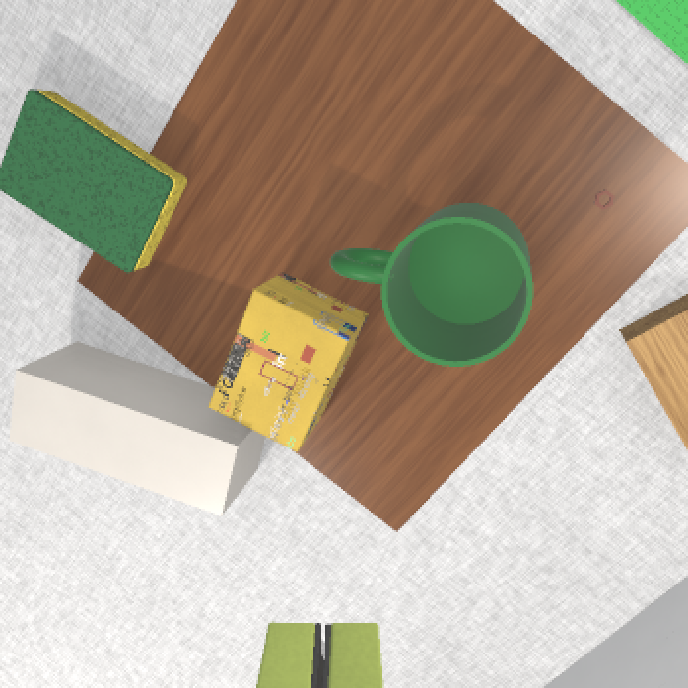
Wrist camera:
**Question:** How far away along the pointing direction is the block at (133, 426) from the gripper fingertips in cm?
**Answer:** Approx. 30.0 centimeters.

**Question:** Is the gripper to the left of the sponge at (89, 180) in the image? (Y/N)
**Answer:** N

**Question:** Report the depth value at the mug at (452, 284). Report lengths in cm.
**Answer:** Estimated at 46.9 centimeters.

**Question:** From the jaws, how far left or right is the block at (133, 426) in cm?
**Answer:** It's 13.9 centimeters left.

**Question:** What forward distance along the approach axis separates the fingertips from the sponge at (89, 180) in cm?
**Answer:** 38.9 centimeters in the pointing direction.

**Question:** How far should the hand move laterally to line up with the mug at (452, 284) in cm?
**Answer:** For the mug at (452, 284): 6.2 centimeters right.

